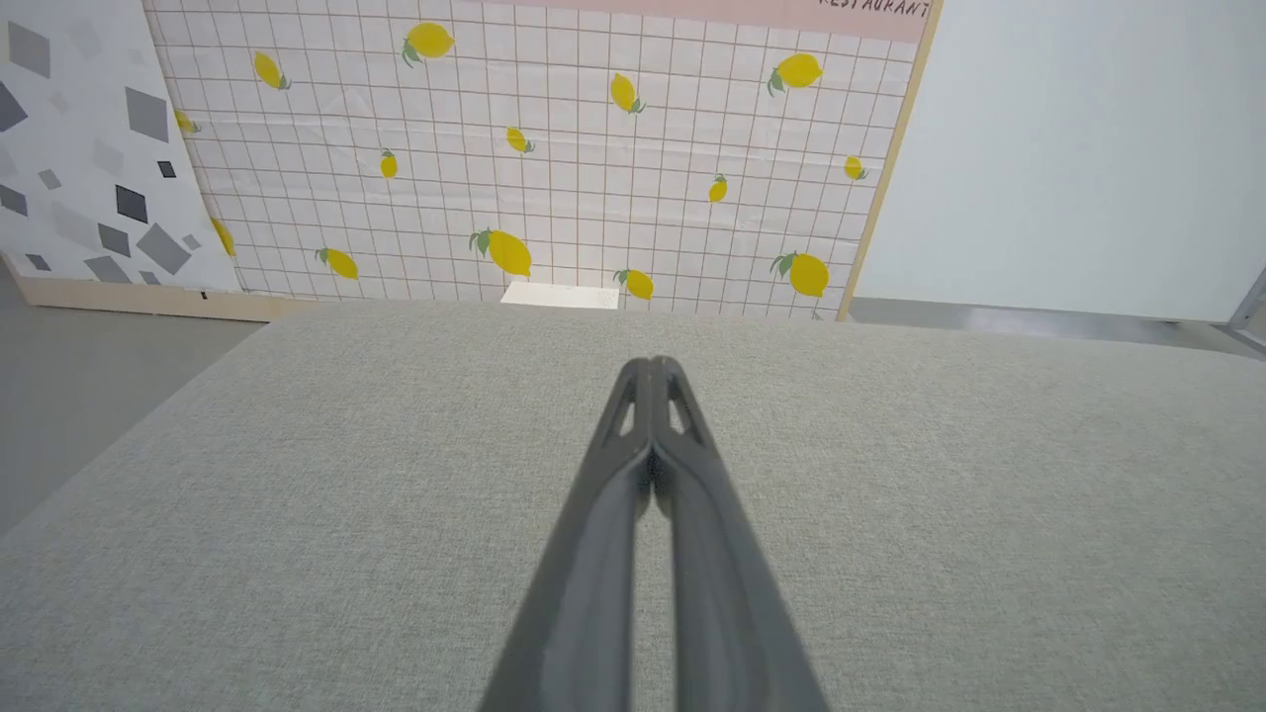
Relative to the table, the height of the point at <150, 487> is 0.0 cm.
